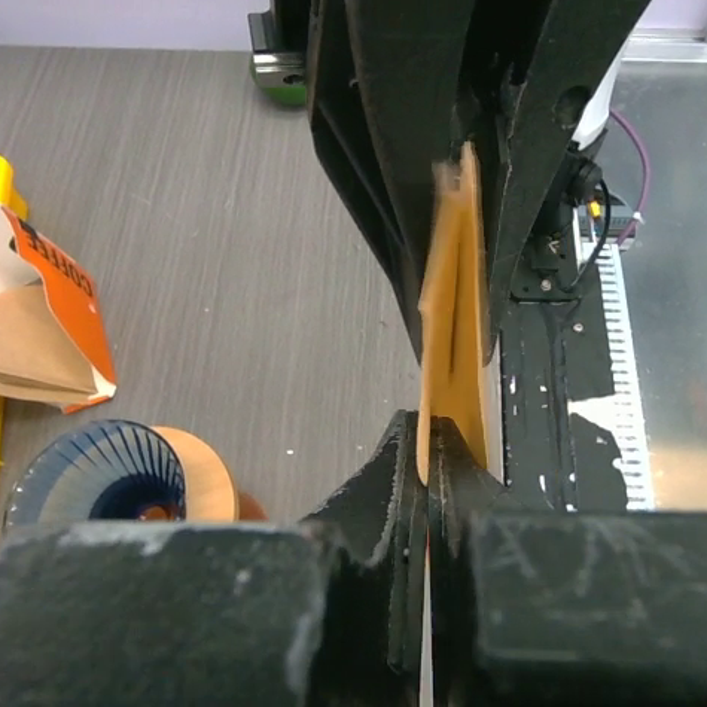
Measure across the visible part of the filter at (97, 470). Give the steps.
Real size ~ 8.6 cm
Edge pixels: (25, 474), (182, 467)
Size in pixels = sqrt((182 - 25)**2 + (474 - 467)**2) = 157 px
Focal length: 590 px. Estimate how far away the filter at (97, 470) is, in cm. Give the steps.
Depth = focal length * real size / size in pixels = 590 * 8.6 / 157 = 32.3 cm
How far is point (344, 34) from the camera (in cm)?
12.1
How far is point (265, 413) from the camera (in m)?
0.54
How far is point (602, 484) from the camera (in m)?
0.51
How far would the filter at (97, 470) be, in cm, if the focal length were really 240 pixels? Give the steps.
Depth = focal length * real size / size in pixels = 240 * 8.6 / 157 = 13.1 cm
